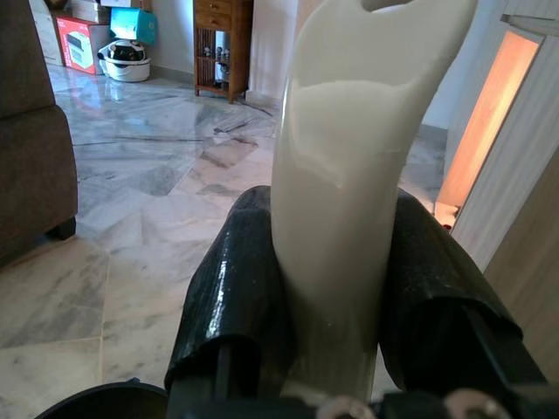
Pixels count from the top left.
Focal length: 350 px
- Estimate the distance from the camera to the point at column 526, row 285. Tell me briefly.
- It's about 58.7 centimeters away.
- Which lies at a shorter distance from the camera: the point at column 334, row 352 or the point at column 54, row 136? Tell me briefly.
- the point at column 334, row 352
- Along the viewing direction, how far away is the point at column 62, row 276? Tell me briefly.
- Looks like 104.7 centimeters.
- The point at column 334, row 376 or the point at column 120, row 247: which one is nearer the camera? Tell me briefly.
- That's the point at column 334, row 376.
